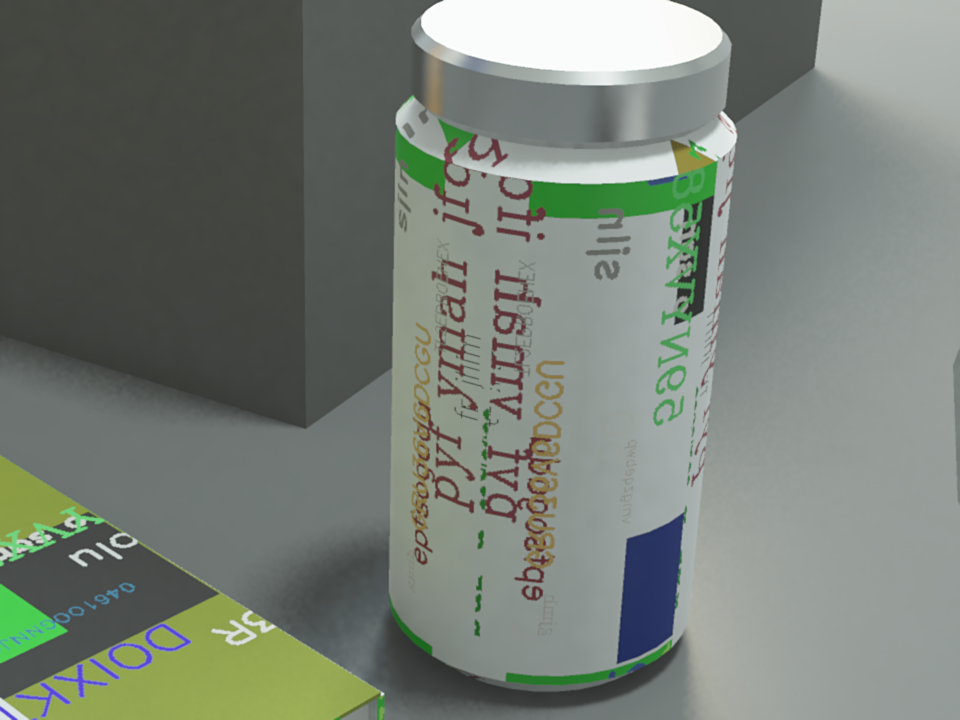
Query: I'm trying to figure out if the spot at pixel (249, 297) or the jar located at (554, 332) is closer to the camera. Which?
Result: The jar located at (554, 332)
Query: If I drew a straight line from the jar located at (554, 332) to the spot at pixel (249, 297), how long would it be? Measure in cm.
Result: Approximately 15.9 cm
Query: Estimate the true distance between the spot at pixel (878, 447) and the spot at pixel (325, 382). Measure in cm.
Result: Approximately 15.1 cm
